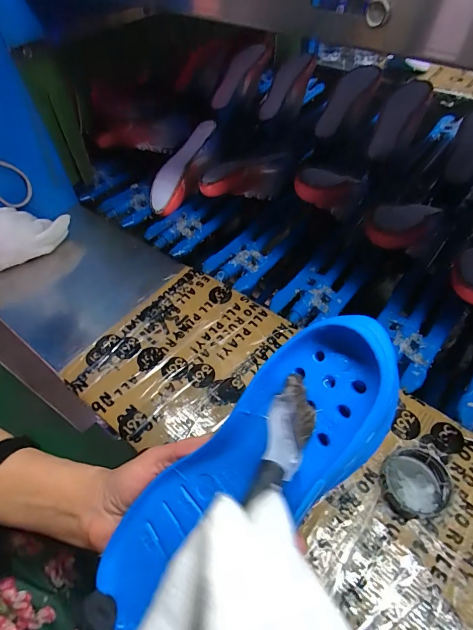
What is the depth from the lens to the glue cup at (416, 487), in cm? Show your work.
Opposite edges: (380, 483), (451, 483)
Physical size parallel to the image plane: about 6.9 cm
Apparent size = 451 - 380 = 71 px
Focal length: about 360 px
Distance from the camera = focal length * physical size / apparent size = 360 * 6.9 / 71 = 35.0 cm
